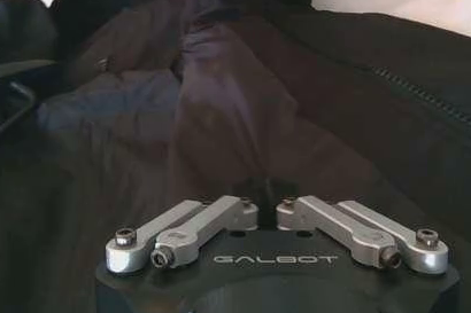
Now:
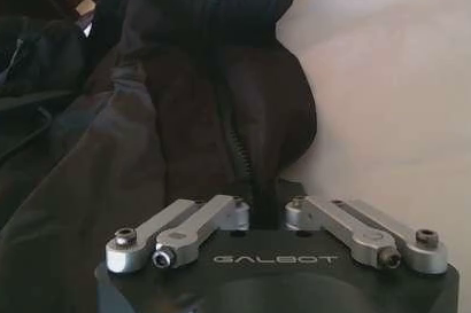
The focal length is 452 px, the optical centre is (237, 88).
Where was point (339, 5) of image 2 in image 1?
out of view
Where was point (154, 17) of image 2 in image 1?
out of view
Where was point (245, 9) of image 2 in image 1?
out of view
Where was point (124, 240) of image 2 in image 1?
on the gripper
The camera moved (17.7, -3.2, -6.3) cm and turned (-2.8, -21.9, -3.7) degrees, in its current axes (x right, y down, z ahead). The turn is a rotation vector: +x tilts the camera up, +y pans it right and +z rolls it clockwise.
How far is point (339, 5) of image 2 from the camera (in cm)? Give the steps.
In image 1: out of view, so can't triangulate
Depth by eye ≈ 34.7 cm
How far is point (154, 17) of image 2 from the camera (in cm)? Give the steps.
In image 1: out of view, so can't triangulate
Depth by eye ≈ 34.5 cm
